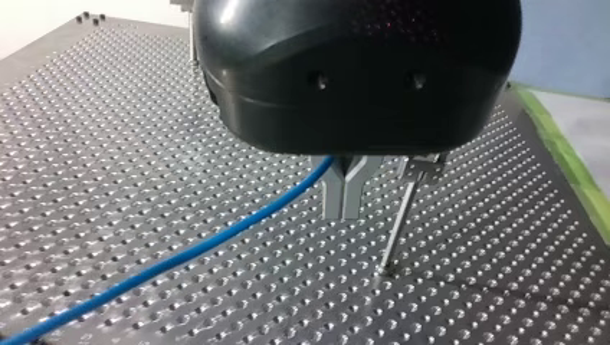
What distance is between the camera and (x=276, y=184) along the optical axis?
0.479 metres

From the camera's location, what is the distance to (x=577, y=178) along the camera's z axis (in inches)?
22.82

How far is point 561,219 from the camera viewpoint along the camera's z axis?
0.501m

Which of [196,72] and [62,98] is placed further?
[196,72]

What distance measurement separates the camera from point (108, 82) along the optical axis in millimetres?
616

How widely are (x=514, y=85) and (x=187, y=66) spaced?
1.965 feet

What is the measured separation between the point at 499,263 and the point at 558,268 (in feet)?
0.202

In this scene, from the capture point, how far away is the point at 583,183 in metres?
0.572

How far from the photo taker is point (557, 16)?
1014 millimetres

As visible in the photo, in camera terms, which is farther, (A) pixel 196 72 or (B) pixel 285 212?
(A) pixel 196 72

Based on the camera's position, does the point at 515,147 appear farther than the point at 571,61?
No

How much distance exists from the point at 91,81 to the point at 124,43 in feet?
0.508

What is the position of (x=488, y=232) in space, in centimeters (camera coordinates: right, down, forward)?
(18.8, 4.9, 46.2)

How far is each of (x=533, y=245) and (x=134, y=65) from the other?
1.970 feet

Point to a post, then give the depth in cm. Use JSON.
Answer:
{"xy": [397, 230], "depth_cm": 36.8}

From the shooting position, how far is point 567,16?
3.321ft

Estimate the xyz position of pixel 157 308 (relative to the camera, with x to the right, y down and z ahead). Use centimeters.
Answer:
(-11.5, 9.3, 33.2)

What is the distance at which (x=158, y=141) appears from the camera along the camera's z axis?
0.515 meters

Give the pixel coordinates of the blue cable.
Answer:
(216,242)
